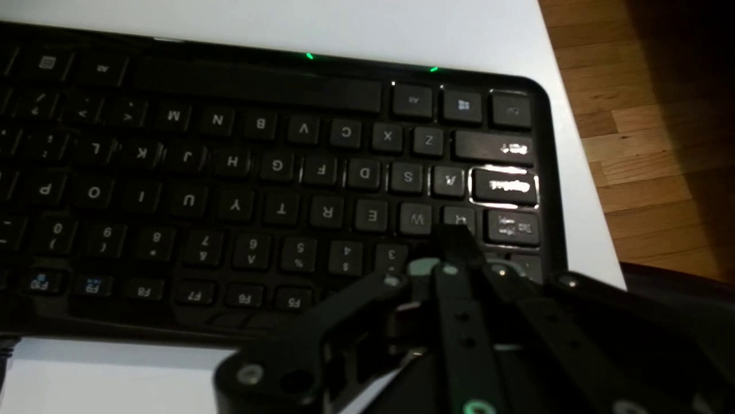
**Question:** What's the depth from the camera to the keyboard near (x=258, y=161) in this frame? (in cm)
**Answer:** 18.5 centimetres

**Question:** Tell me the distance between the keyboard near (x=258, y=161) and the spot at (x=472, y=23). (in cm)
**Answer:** 14.0 centimetres

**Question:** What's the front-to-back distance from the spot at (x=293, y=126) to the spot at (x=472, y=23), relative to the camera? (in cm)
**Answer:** 4.1 centimetres

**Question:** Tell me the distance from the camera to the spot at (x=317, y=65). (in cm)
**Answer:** 20.4 centimetres

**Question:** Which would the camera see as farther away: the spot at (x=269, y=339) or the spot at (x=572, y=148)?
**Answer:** The spot at (x=572, y=148)

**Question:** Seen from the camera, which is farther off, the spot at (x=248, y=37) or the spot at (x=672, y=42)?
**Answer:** The spot at (x=672, y=42)

